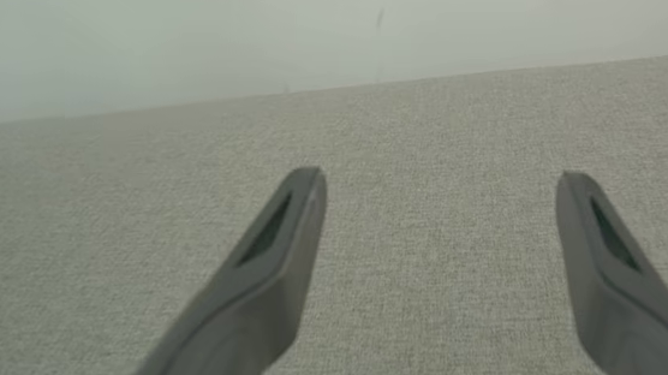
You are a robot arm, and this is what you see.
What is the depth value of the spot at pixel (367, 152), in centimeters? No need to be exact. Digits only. 34
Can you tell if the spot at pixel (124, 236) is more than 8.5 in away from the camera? yes
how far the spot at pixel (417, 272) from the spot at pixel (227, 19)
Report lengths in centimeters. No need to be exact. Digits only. 44
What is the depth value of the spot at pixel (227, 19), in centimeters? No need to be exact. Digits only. 61
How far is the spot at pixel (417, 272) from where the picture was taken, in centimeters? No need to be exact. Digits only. 25
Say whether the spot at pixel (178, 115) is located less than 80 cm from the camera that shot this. yes
